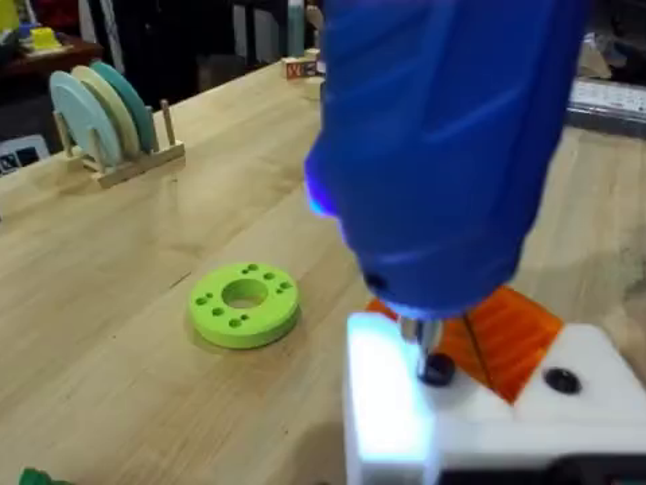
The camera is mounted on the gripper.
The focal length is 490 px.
Q1. Give me the range from the camera to the spot at pixel (175, 139). [cm] Roughly is fine. Say it as you would aloud.
A1. Seventy centimetres.

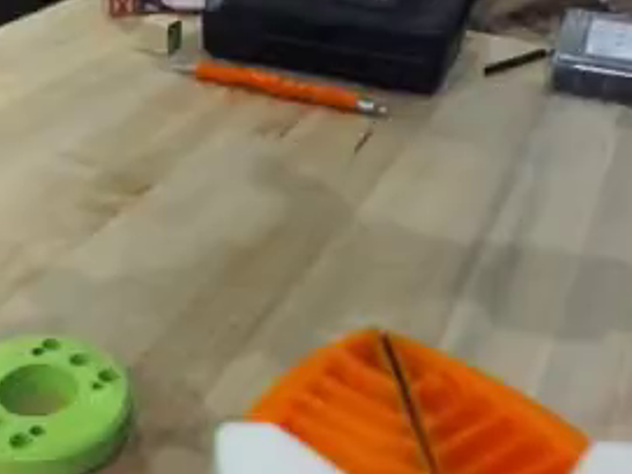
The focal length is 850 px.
Q2. Give me the range from the camera to the spot at pixel (395, 75). [cm] Roughly is fine. Say it as you would aloud.
A2. Eighty-one centimetres.

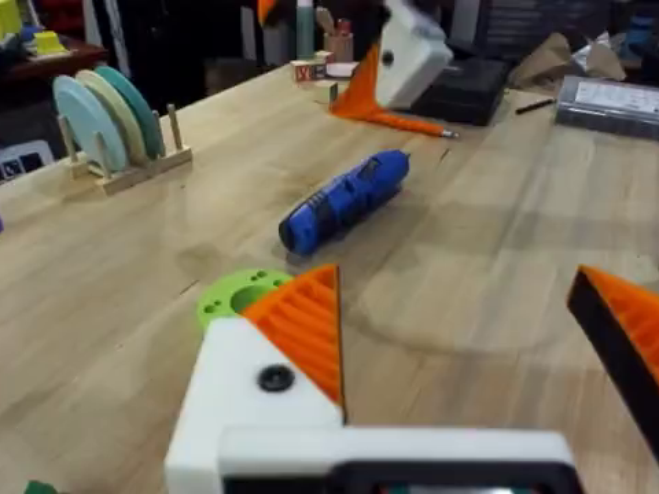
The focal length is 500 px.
Q3. Give me the range from the camera to the spot at pixel (516, 187). [cm] Roughly is fine. Say it as you would aloud.
A3. Sixty centimetres.

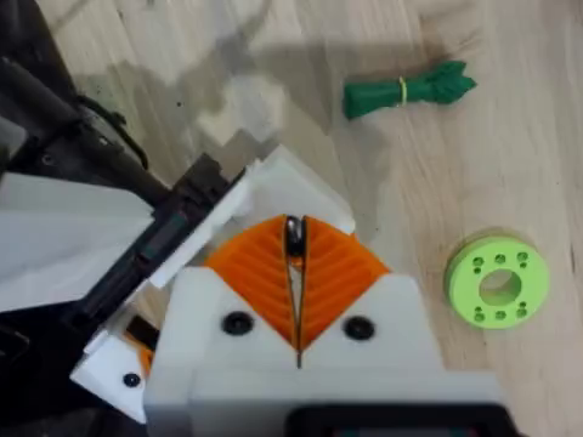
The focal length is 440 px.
Q4. Give me the range from the camera to the spot at pixel (193, 172). [cm] Roughly is fine. Say it as you would aloud.
A4. Twenty-one centimetres.

